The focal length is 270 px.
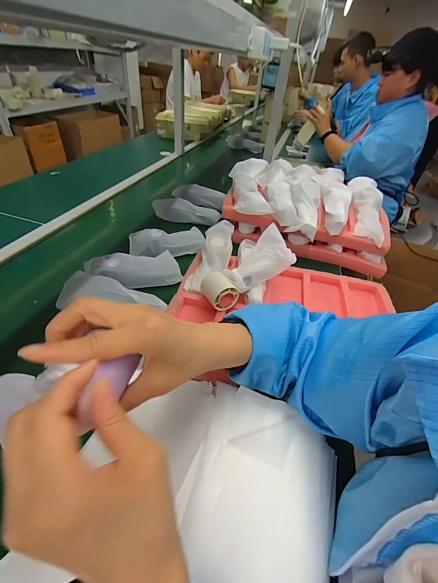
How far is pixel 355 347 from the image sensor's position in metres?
0.27

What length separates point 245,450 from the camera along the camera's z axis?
0.31 m

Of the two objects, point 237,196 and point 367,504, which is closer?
point 367,504

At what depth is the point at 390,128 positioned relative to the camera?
3.420 feet

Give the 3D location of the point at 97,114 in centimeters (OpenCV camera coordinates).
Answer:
(-102.1, -148.7, 223.9)

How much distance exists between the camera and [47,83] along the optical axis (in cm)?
206.6

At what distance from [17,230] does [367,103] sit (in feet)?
5.98

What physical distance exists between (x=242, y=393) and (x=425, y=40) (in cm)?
131.1

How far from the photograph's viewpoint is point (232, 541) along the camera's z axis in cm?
25.1

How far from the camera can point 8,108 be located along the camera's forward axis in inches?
67.85

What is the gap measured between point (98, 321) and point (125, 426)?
82mm

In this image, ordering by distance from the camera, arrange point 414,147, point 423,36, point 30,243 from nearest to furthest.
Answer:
1. point 30,243
2. point 423,36
3. point 414,147

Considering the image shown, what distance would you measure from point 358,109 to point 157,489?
2013 mm

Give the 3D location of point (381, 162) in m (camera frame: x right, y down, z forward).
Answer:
(0.657, -0.522, 1.080)

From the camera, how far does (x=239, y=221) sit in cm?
67.6

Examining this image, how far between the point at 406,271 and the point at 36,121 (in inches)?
99.22

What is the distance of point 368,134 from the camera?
110.6 centimetres

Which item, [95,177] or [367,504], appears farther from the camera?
[95,177]

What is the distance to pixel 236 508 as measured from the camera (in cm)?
26.9

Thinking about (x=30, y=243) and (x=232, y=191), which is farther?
(x=232, y=191)

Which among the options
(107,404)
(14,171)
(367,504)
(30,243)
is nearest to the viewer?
(107,404)

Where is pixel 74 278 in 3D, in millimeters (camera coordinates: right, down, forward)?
(-270, -25, 500)

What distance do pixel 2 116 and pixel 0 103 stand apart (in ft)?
0.23
